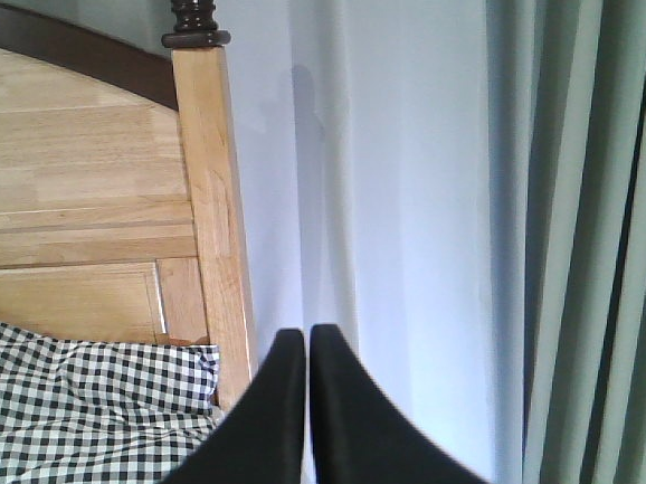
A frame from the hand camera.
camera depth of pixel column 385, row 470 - 6.9 centimetres
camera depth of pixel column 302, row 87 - 88.3 centimetres
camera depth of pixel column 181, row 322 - 86.5 centimetres
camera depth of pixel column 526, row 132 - 92.8 centimetres
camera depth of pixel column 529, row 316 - 107.5 centimetres
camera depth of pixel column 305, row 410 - 10.1 centimetres
